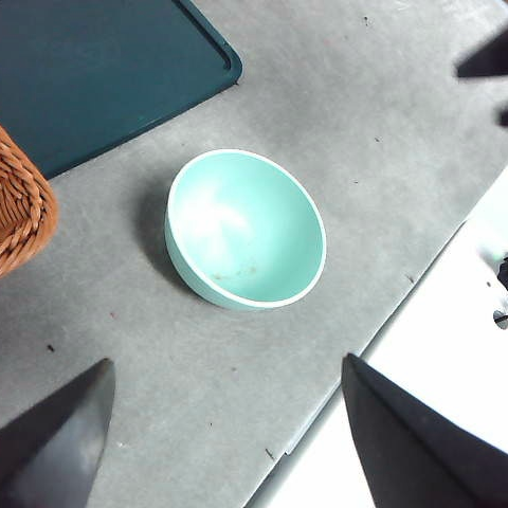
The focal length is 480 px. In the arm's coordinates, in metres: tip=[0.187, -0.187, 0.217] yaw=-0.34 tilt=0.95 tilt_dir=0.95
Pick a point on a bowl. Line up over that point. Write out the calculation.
Bowl: at (246, 229)
Where the gripper would land: (111, 467)
Error right in the image ~ 0.087 m
Error up in the image ~ 0.181 m
Image right, in the arm's axes = (cos(yaw), sin(yaw)) = (cos(-0.34), sin(-0.34)) = (0.943, -0.333)
Image up, in the arm's axes = (-sin(yaw), cos(yaw)) = (0.333, 0.943)
Move = error right * image right + error up * image up = 0.087 * (0.943, -0.333) + 0.181 * (0.333, 0.943) = (0.142, 0.142) m
Goal = tip + move = (0.187, -0.187) + (0.142, 0.142) = (0.329, -0.045) m
Length of the move = sqrt(0.142**2 + 0.142**2) = 0.201 m
Lined up before moving (within 0.02 m)? 0.201 >= 0.02, so no
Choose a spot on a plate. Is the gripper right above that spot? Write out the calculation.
Plate: at (74, 74)
Where the gripper would land: (111, 467)
Error right in the image ~ -0.066 m
Error up in the image ~ 0.283 m
Image right, in the arm's axes = (cos(yaw), sin(yaw)) = (cos(-0.34), sin(-0.34)) = (0.943, -0.333)
Image up, in the arm's axes = (-sin(yaw), cos(yaw)) = (0.333, 0.943)
Move = error right * image right + error up * image up = -0.066 * (0.943, -0.333) + 0.283 * (0.333, 0.943) = (0.032, 0.289) m
Goal = tip + move = (0.187, -0.187) + (0.032, 0.289) = (0.219, 0.102) m
Length of the move = sqrt(0.032**2 + 0.289**2) = 0.291 m
Lined up (within 0.02 m)? 0.291 >= 0.02, so no
